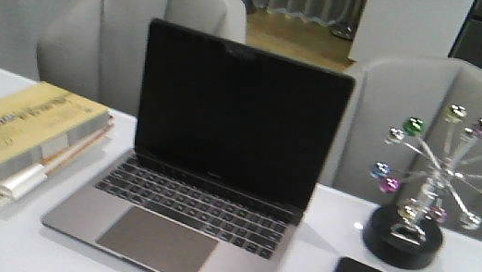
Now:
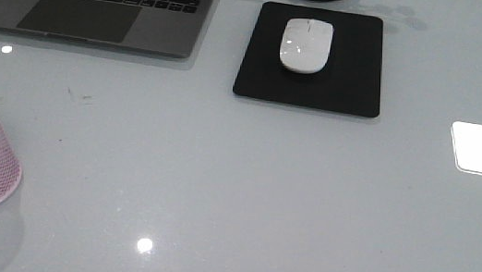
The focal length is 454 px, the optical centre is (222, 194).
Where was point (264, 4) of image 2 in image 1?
[340, 259]
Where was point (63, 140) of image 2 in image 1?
out of view
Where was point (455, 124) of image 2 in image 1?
out of view
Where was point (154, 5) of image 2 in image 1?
[231, 240]
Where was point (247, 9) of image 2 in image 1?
[320, 261]
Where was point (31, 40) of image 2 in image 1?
[105, 258]
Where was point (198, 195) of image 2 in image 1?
out of view
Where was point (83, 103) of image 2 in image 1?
out of view
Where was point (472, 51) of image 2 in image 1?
out of view
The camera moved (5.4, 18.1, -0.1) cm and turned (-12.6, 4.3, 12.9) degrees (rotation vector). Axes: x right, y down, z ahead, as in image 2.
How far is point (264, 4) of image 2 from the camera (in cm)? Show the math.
Same point in image 1: (340, 259)
Lens distortion: small
Corrected for the turn = (340, 259) rotated by (12.6, -4.3, -12.9) degrees = (304, 135)
Disparity in y = 135 - 4 = 131 px
Pixels from centre = 135 - 194 = -59 px
Depth = (focal length * move down - pixels from centre * move ahead) / disparity = (454 * 18.1 - (-59) * (-0.1)) / 131 = (8217.4 - 5.9) / 131 = 8211.5 / 131 = 62.7 cm
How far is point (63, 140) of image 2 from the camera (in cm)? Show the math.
Same point in image 1: out of view, so can't triangulate
Depth ~ 46.1 cm
